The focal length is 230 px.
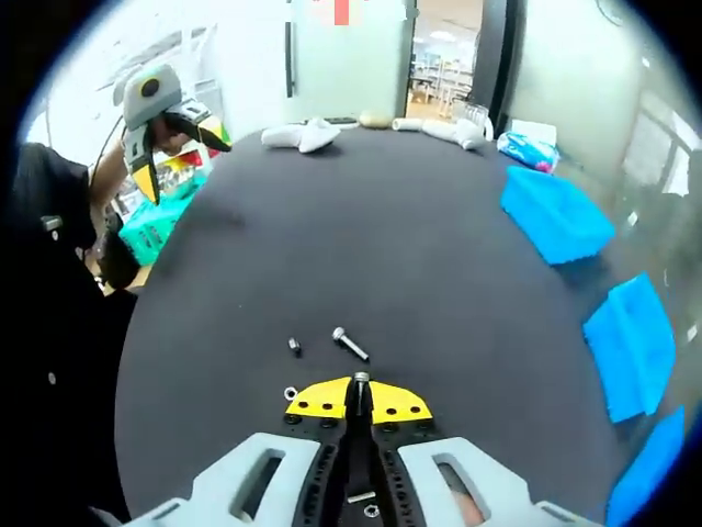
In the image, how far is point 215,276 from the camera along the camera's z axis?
0.164 m

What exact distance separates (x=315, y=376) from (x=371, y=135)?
406 millimetres

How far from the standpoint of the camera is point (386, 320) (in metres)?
0.148

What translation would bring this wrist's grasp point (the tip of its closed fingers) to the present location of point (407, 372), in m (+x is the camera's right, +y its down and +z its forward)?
(0.015, 0.004, -0.002)

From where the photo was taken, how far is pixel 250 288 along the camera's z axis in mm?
159

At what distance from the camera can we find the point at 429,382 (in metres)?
0.122

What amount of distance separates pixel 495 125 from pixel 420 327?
2.274 feet

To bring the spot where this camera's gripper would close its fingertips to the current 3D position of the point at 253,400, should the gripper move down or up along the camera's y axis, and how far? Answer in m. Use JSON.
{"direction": "down", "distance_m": 0.019}

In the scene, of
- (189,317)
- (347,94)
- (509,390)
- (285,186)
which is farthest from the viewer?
(347,94)

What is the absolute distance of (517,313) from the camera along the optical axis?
0.152 m

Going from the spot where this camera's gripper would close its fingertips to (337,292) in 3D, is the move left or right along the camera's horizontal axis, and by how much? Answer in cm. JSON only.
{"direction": "left", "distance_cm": 2.8}

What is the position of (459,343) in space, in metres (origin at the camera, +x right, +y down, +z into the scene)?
(0.064, 0.047, 0.138)

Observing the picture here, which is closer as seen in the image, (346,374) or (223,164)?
(346,374)

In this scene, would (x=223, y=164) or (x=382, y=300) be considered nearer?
(x=382, y=300)

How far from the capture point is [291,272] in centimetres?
17.0

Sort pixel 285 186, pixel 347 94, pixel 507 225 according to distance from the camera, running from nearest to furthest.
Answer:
pixel 507 225 < pixel 285 186 < pixel 347 94

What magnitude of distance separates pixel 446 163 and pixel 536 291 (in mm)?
242

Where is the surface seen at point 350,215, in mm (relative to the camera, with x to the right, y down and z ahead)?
(-11, -53, 216)

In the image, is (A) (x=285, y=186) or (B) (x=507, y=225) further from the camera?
(A) (x=285, y=186)

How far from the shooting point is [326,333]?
5.54 inches

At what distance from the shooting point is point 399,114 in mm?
1304

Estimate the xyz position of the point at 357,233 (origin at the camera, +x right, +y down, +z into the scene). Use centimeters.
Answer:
(-0.4, -3.3, 20.0)

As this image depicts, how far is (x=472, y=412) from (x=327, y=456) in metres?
0.099

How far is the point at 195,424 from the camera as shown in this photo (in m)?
0.091

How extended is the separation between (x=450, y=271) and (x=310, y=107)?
5.218ft

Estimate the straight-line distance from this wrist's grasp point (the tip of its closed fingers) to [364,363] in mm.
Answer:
10

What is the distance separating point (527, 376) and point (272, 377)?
16.7 centimetres
